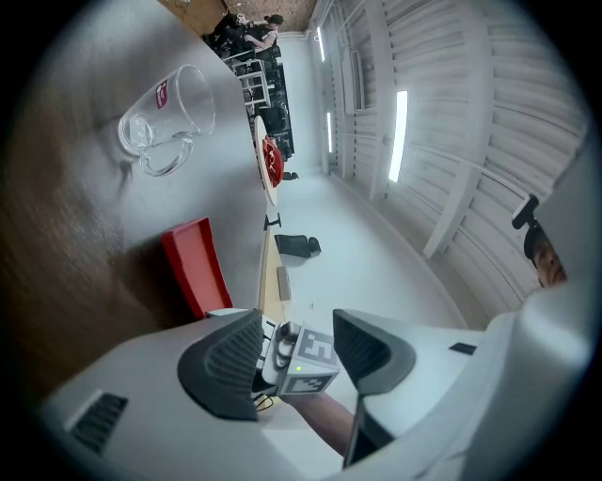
Prompt: Find the real distance, not the image one, between the spot at (305, 118) and the spot at (283, 225). Measure in metres. Reply in plain English.
Response: The estimated distance from the spot at (283, 225) to the spot at (305, 118) is 4.24 m.

Prompt: Find the real distance, not the image one, between the spot at (281, 368) and the spot at (317, 163). Measure in metres. Reply in plain English.
Response: The estimated distance from the spot at (317, 163) to the spot at (281, 368) is 6.26 m.

Prompt: Find the real distance, not the image one, between the spot at (285, 197) and the spot at (402, 309). Measure in metres. Reply in plain English.
Response: The estimated distance from the spot at (402, 309) to the spot at (285, 197) is 3.85 m.

Prompt: What's the z-distance of the spot at (313, 268) from the camera in metres? Reply in plain English.
Response: The scene depth at the spot at (313, 268) is 2.09 m.

Prompt: Which lies at the greater depth: the spot at (281, 368) or the spot at (305, 118)? Reply in plain English.
Response: Of the spot at (281, 368) and the spot at (305, 118), the more remote from the camera is the spot at (305, 118).

Prompt: the depth at the spot at (285, 197) in metres? Reply in plain English.
Response: The range from the camera to the spot at (285, 197) is 4.18 m.

Prompt: In this photo, does the spot at (402, 309) lie less than 0.8 m from the point the shot was taken from? True or false?
Response: false

Prompt: which one closer to camera, the spot at (317, 163) or the spot at (283, 225)? Reply in plain English.
Response: Between the spot at (283, 225) and the spot at (317, 163), the nearer to the camera turns out to be the spot at (283, 225).

